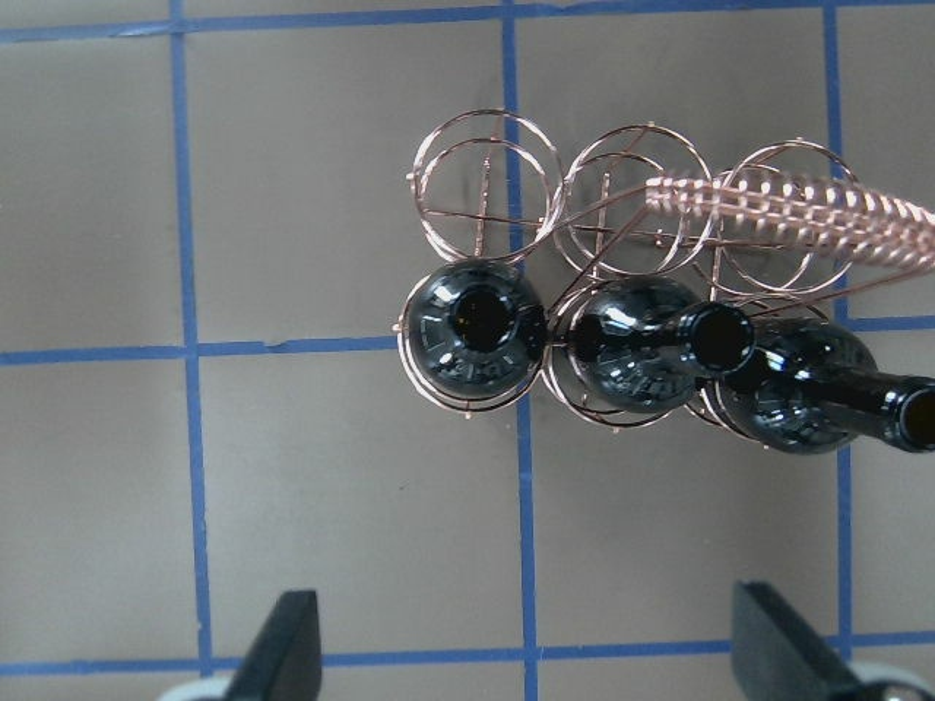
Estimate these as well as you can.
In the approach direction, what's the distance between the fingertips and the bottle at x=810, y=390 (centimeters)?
15.8 centimeters
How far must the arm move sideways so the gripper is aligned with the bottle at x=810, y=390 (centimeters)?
right: 14.6 centimeters
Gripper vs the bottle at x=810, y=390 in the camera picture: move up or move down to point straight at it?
up
